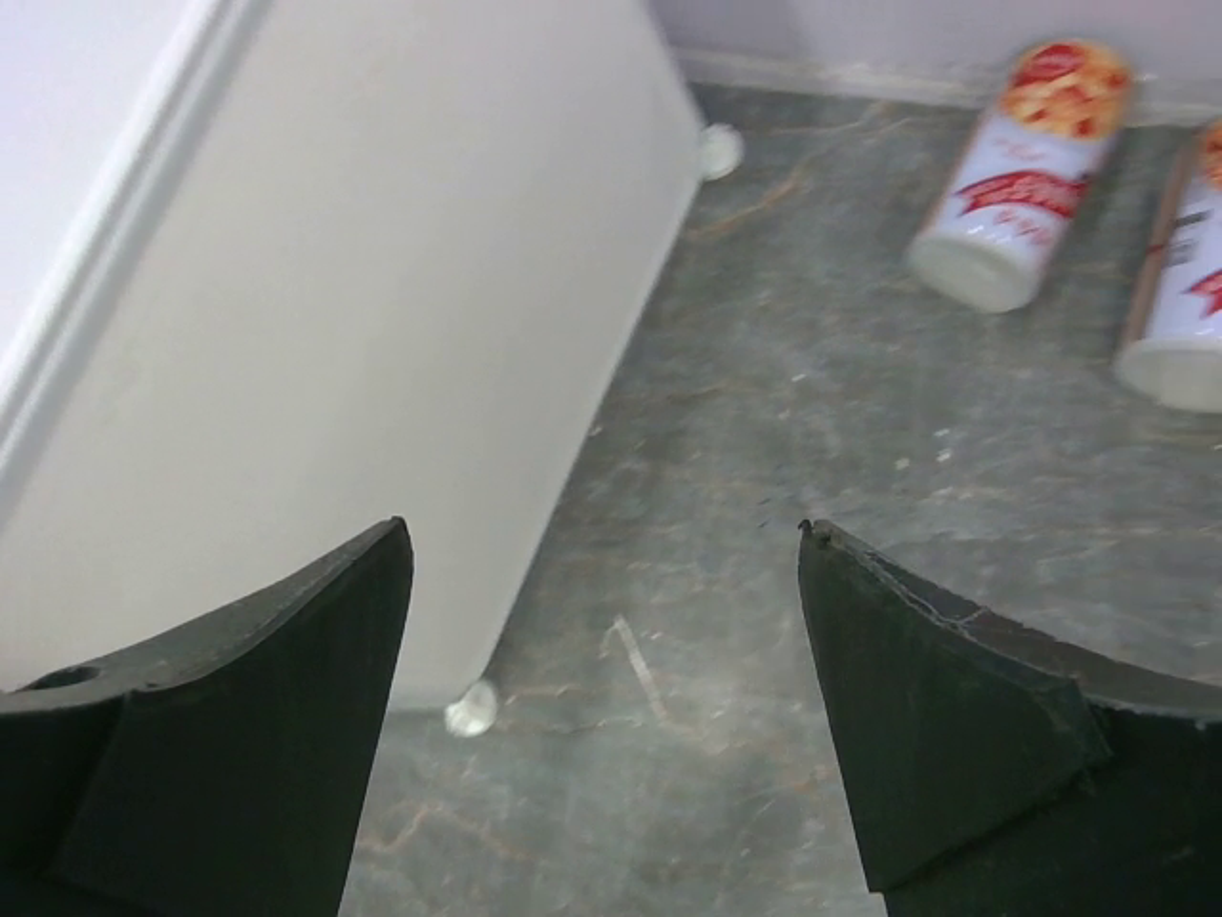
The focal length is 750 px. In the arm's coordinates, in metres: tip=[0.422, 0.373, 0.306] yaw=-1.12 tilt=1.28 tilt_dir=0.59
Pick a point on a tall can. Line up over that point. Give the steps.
Tall can: pixel (986, 243)
Where the gripper would land: (820, 667)
Offset right in the image ~ 0.109 m
Offset up in the image ~ 0.188 m
Image right, in the arm's axes = (cos(yaw), sin(yaw)) = (cos(-1.12), sin(-1.12)) = (0.436, -0.900)
Image up, in the arm's axes = (-sin(yaw), cos(yaw)) = (0.900, 0.436)
Move = offset right * image right + offset up * image up = 0.109 * (0.436, -0.900) + 0.188 * (0.900, 0.436) = (0.217, -0.016) m
Goal = tip + move = (0.422, 0.373) + (0.217, -0.016) = (0.639, 0.357) m
Distance to move = sqrt(0.217**2 + (-0.016)**2) = 0.218 m
Lined up before moving (within 0.02 m)? 0.218 >= 0.02, so no
